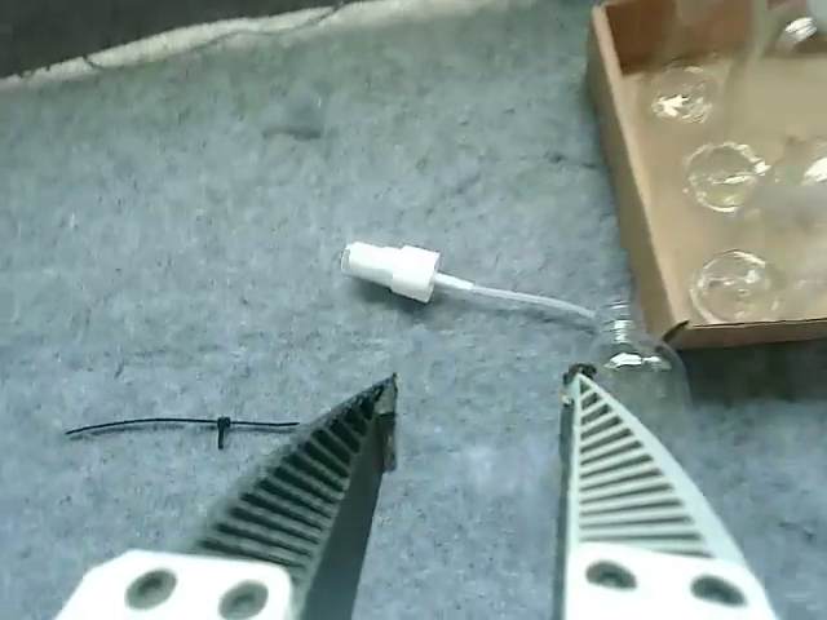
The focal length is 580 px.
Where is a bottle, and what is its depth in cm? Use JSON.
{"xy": [641, 371], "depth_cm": 21.7}
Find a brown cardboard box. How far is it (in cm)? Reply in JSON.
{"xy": [644, 173], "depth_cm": 22.8}
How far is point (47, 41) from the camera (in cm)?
35.3
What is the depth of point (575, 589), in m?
0.073
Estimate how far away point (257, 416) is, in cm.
26.0
